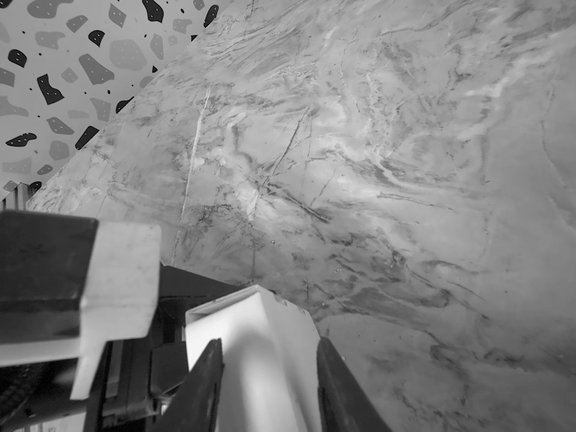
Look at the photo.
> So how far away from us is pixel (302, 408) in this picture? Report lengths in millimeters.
around 93 mm
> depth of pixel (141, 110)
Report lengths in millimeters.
around 399 mm
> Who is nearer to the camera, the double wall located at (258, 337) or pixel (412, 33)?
the double wall located at (258, 337)
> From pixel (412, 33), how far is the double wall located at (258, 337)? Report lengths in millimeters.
around 334 mm
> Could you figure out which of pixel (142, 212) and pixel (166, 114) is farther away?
pixel (166, 114)
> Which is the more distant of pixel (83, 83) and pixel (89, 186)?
pixel (83, 83)
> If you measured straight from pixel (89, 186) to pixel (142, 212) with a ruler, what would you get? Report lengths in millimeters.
around 143 mm
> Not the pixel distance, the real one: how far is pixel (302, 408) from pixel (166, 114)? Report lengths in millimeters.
around 406 mm
